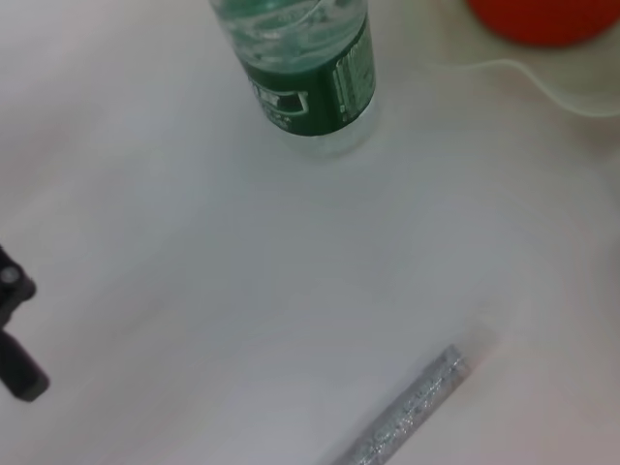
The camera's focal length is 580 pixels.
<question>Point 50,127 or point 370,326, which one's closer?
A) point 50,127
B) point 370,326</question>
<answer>B</answer>
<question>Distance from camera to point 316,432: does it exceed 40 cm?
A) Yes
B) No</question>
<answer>B</answer>
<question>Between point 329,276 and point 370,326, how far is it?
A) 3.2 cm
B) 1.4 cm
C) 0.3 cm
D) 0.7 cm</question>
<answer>A</answer>
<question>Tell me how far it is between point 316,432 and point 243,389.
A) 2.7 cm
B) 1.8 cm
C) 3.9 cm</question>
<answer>C</answer>
